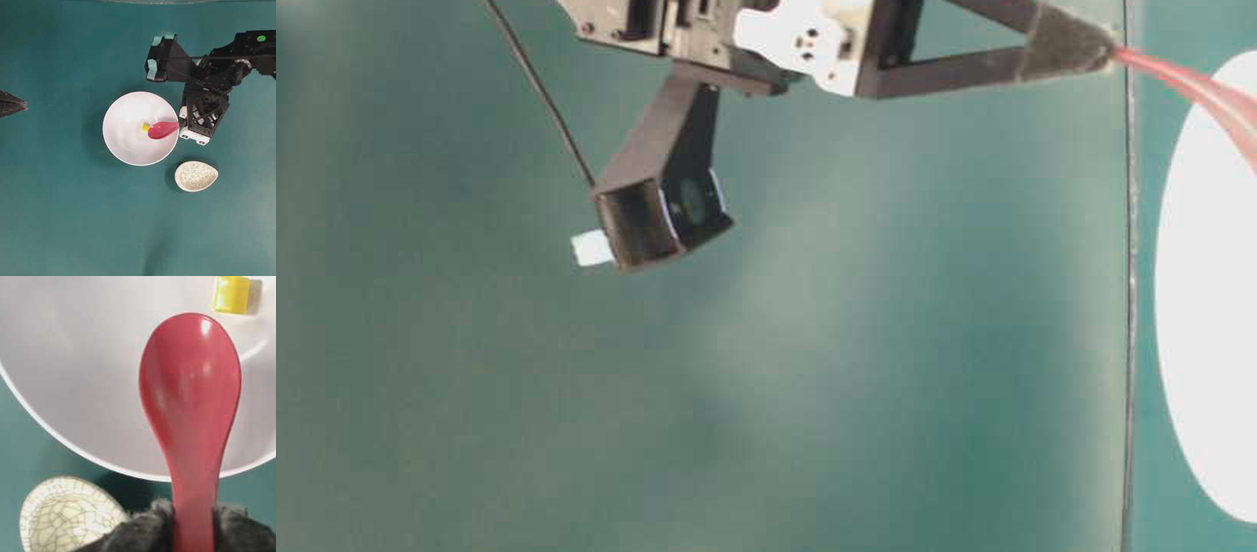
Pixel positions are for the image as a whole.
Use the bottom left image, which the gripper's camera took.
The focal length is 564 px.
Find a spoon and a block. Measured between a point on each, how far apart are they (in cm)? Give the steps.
Spoon: at (190, 389), depth ≈ 17.9 cm
Block: at (233, 294), depth ≈ 22.5 cm
Difference across the image ≈ 4.9 cm
Depth difference = 22.5 - 17.9 = 4.6 cm
Straight-line distance = √(difference across the image² + depth difference²) = √(4.9² + 4.6²) = 6.7 cm
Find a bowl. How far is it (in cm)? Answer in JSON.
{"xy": [57, 362], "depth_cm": 23.5}
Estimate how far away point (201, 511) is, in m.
0.163
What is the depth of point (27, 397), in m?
0.222
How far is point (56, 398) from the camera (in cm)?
23.0
